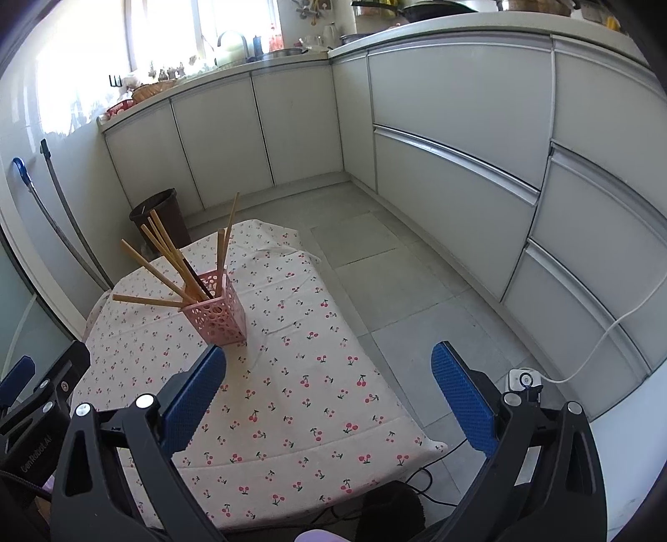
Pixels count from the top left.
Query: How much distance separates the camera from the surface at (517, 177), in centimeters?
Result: Approx. 40.9 cm
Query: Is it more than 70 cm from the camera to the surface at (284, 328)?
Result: No
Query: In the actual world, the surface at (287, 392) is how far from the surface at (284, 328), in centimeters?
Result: Approx. 11.2 cm
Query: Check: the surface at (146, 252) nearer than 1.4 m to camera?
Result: Yes
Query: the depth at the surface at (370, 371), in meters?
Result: Approx. 0.331 m
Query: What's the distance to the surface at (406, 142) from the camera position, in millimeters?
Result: Approx. 745 mm
